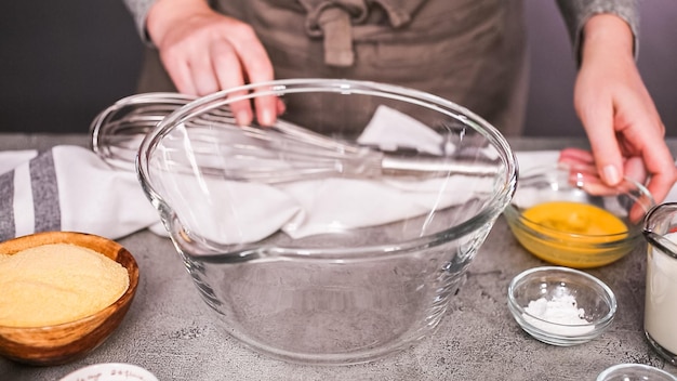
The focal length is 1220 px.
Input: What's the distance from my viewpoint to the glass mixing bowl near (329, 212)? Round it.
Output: 82 cm or so.
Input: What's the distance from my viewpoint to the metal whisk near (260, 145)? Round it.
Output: 86 cm or so.
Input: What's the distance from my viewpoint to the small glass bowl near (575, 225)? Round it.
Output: 80 cm or so.
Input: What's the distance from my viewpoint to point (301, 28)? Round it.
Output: 95 cm or so.
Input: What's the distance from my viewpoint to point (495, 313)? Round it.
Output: 75 cm or so.
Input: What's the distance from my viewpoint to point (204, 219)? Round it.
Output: 78 cm or so.
